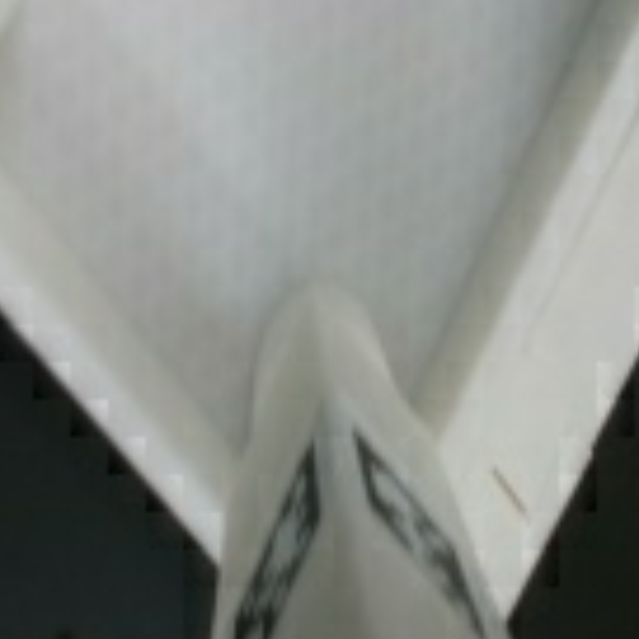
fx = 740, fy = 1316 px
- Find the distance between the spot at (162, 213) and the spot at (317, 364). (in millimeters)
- Roughly 62 mm.
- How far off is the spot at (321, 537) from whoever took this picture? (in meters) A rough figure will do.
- Roughly 0.09 m.
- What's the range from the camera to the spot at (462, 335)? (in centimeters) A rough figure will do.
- Roughly 17 cm.
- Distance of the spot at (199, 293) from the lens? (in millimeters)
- Roughly 179 mm.
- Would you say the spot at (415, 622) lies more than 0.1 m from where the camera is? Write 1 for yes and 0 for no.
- 0
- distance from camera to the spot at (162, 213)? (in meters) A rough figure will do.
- Roughly 0.18 m.
